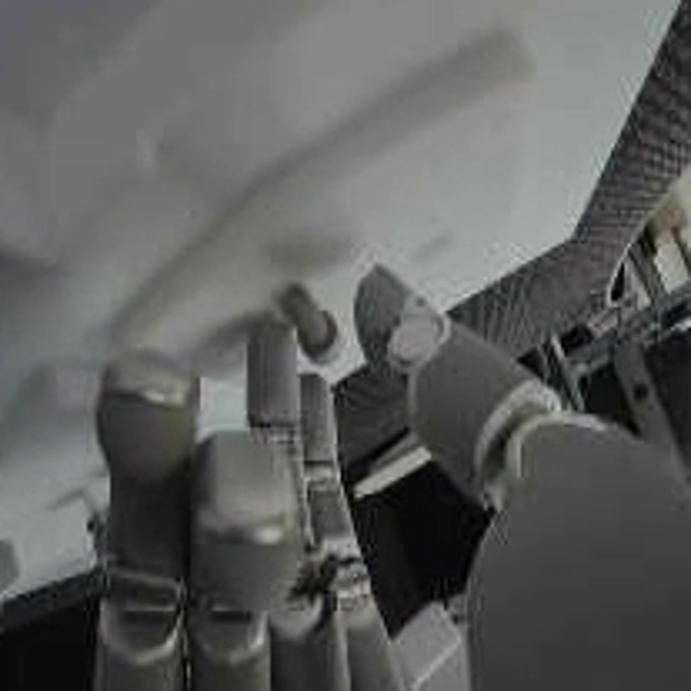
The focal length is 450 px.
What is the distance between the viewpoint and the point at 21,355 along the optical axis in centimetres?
8.7

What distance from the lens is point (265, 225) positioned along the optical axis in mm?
101

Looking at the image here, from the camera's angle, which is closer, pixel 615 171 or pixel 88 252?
pixel 88 252

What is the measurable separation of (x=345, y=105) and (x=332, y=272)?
5.6cm

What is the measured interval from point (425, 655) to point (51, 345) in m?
0.247

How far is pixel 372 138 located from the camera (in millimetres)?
93

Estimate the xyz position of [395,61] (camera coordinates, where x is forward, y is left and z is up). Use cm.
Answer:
(7.7, -0.8, 4.1)

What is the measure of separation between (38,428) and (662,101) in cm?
22.6

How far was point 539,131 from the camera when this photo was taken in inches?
4.68

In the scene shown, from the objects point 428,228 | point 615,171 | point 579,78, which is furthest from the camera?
point 615,171

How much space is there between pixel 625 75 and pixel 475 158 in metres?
0.051

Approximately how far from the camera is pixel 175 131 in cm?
6.8

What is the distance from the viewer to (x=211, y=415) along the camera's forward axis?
0.566 ft

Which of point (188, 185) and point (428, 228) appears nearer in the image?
point (188, 185)

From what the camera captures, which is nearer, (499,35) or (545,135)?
(499,35)

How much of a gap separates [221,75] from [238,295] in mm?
61

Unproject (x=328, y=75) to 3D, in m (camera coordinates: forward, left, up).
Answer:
(0.074, 0.004, 0.037)

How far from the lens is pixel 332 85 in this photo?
2.99 inches

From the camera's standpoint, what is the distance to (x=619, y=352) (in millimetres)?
1016

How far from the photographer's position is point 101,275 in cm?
8.5

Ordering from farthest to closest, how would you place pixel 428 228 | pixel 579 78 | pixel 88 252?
pixel 428 228
pixel 579 78
pixel 88 252

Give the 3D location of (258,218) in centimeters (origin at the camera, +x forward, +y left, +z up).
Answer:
(9.8, 1.9, 2.2)

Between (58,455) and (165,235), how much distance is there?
86mm
